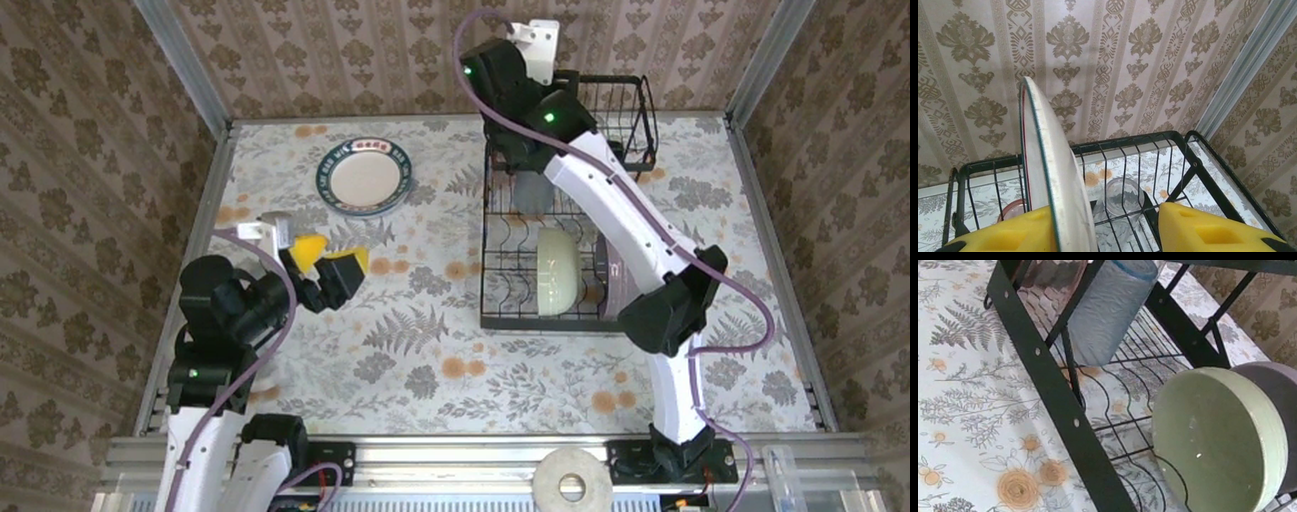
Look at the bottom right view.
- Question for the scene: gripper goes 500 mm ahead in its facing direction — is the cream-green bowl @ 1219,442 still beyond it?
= no
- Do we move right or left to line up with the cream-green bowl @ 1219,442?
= right
